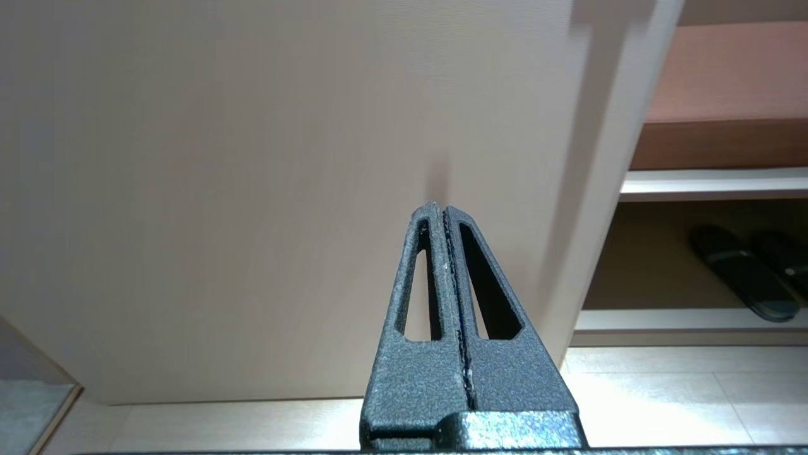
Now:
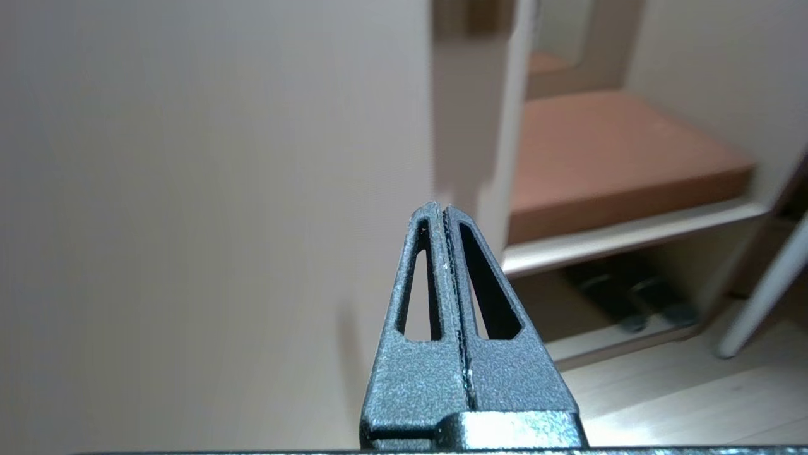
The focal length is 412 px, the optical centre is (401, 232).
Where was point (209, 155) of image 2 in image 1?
out of view
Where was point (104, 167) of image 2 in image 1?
out of view
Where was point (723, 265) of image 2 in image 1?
out of view
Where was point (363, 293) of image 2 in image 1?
[462, 160]
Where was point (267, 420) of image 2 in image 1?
[340, 296]
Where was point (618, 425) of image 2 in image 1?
[729, 419]
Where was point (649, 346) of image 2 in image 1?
[790, 344]
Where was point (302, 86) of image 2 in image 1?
out of view
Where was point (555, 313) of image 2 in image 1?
[668, 282]
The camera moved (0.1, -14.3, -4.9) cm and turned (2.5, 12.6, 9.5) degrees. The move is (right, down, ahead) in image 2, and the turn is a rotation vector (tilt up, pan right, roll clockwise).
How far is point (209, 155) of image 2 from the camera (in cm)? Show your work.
Same point in image 1: out of view, so can't triangulate
Depth: about 37.2 cm
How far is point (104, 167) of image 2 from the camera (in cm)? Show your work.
Same point in image 1: out of view, so can't triangulate
Depth: about 35.2 cm
